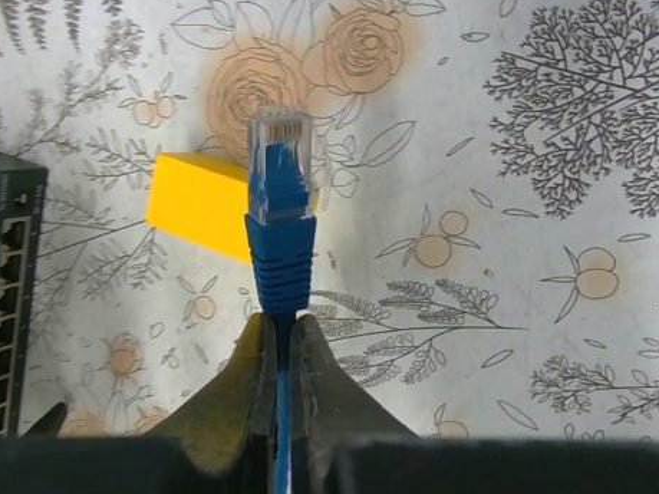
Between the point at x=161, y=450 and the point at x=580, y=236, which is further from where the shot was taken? It's the point at x=580, y=236.
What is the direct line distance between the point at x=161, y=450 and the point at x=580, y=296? They're about 17.2 centimetres apart.
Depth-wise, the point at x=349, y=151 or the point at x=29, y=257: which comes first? Closer: the point at x=349, y=151
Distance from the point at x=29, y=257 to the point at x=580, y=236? Estimated: 21.3 centimetres.
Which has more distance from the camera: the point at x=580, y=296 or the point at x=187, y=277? The point at x=187, y=277 is the farther one.
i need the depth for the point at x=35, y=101 Around 24.9 centimetres.
